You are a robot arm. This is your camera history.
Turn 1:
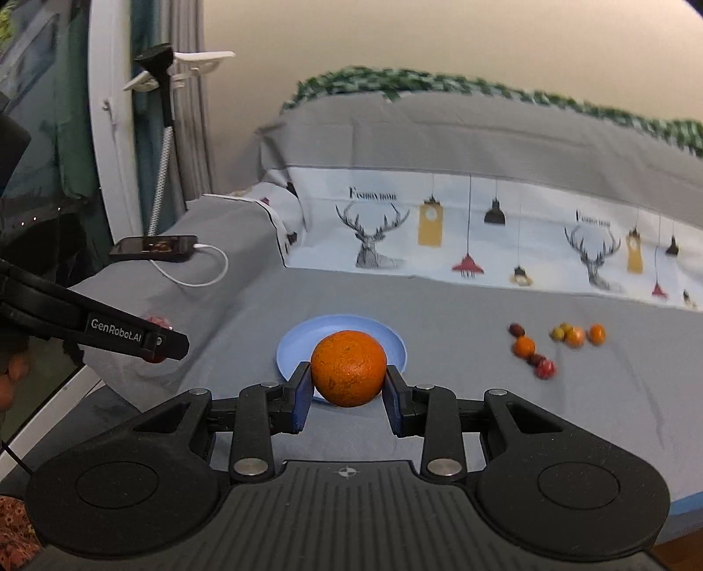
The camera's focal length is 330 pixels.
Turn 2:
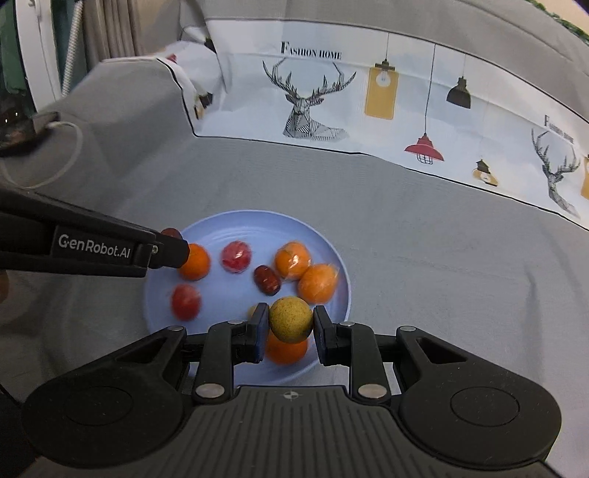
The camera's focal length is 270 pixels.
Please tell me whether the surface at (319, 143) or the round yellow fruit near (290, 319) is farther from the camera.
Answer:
surface at (319, 143)
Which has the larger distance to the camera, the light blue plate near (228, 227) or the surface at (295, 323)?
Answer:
light blue plate near (228, 227)
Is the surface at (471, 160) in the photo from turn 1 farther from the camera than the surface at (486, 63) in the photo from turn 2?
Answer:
yes
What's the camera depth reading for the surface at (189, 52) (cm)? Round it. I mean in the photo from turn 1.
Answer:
87
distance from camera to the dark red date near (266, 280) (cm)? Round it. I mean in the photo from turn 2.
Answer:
27
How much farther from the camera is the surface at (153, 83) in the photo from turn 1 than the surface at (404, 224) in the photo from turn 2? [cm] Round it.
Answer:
37
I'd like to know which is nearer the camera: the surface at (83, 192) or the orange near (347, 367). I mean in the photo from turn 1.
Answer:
orange near (347, 367)
